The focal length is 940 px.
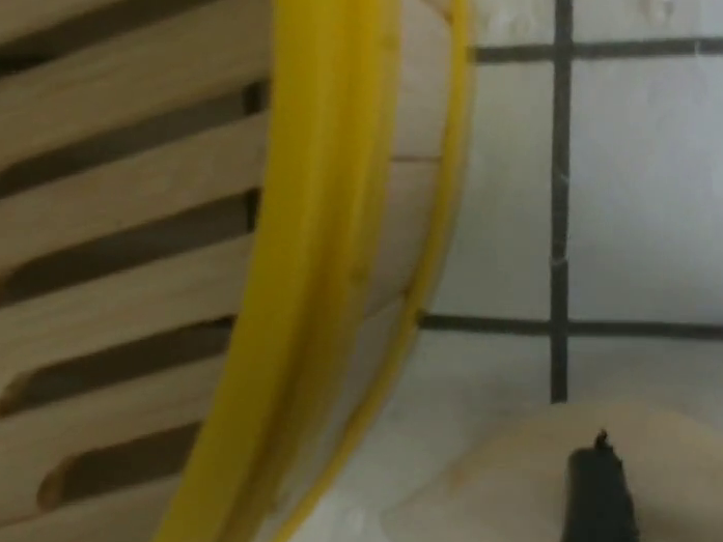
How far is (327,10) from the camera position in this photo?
0.270 feet

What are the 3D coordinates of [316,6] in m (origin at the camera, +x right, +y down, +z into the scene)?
(-0.004, -0.023, 0.082)

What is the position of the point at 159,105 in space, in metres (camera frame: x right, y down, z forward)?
(-0.027, -0.022, 0.129)

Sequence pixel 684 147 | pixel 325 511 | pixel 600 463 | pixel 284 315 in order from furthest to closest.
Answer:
pixel 325 511 → pixel 684 147 → pixel 600 463 → pixel 284 315

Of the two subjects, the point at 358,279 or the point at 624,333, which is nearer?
the point at 358,279

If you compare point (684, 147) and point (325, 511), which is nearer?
point (684, 147)

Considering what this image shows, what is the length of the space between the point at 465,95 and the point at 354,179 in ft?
0.199

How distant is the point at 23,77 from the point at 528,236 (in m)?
0.075

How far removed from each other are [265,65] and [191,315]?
3.4 centimetres

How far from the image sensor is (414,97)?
4.70 inches

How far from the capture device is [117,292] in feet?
0.435

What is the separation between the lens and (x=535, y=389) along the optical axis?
14.7cm

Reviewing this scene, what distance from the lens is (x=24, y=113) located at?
135 mm

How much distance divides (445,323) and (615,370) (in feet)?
0.091

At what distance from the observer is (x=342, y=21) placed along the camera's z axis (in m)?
0.084

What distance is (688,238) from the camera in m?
0.139

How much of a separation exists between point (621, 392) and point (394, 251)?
46 millimetres

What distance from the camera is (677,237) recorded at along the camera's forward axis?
0.139 metres

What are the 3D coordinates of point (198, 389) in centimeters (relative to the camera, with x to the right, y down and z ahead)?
(-2.2, 1.6, 13.1)

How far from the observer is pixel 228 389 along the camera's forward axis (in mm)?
87

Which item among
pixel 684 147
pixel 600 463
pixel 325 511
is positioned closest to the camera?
pixel 600 463

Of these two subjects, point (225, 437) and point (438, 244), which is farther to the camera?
point (438, 244)

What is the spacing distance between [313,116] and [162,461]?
73 mm
